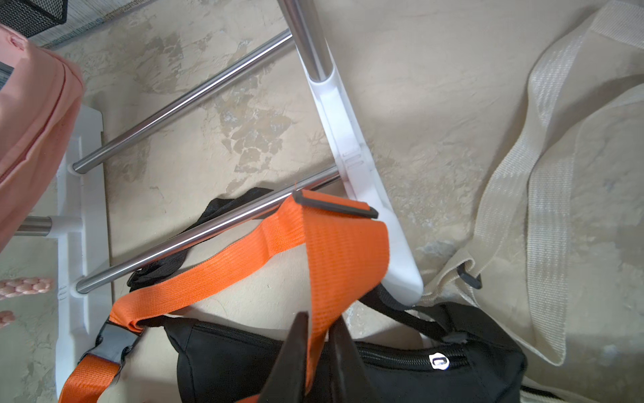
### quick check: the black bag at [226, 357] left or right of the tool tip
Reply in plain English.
To line up with the black bag at [226, 357], the gripper must shift left.

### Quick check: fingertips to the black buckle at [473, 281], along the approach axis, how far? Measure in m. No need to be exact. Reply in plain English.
To be level with the black buckle at [473, 281], the gripper must still advance 0.07 metres.

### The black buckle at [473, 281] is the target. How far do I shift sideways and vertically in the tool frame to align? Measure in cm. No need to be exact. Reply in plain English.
To line the gripper up with the black buckle at [473, 281] in its own frame, it should move 12 centimetres right and 4 centimetres down.

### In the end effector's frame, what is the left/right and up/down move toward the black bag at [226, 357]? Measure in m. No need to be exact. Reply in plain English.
To center the black bag at [226, 357] on the tool axis, the gripper moves 0.10 metres left and 0.16 metres down.

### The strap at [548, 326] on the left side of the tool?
no

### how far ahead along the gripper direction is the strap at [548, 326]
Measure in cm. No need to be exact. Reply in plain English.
The remaining forward travel before the fingers are even with the strap at [548, 326] is 5 centimetres.

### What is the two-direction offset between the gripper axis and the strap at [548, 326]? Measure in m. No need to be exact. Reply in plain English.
The in-plane displacement from the gripper axis to the strap at [548, 326] amounts to 0.18 metres right and 0.07 metres down.

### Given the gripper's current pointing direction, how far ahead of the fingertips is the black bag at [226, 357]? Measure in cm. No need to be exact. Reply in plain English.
In the gripper's forward direction, the gap from the tips to the black bag at [226, 357] measures 8 centimetres.

